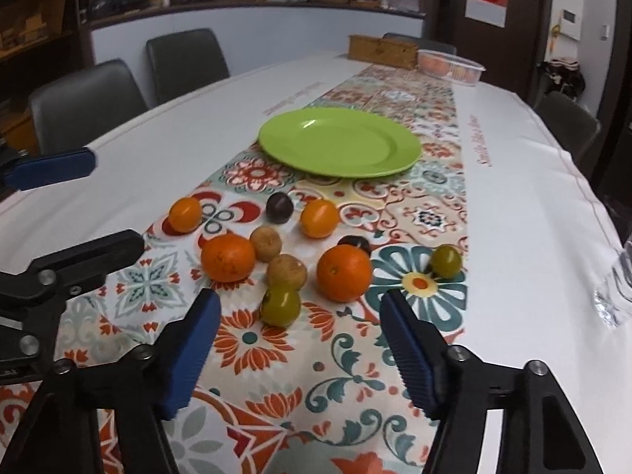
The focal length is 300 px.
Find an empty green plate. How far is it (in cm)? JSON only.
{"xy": [340, 141], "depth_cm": 41.2}
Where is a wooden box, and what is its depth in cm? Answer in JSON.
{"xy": [381, 51], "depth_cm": 96.5}
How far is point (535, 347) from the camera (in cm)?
16.3
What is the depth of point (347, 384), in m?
0.16
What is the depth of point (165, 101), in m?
0.99
